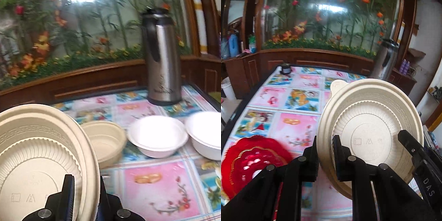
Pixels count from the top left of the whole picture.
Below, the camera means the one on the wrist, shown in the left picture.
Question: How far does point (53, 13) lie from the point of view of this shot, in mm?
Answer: 1156 mm.

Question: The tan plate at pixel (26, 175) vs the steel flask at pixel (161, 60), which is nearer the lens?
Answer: It looks like the tan plate is nearer.

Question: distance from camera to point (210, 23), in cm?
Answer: It's 122.5 cm away.

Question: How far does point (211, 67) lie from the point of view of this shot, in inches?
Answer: Estimated at 49.0 in.

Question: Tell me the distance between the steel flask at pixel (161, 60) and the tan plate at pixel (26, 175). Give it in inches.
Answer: They're about 18.5 in apart.

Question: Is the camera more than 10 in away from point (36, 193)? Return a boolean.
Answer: false

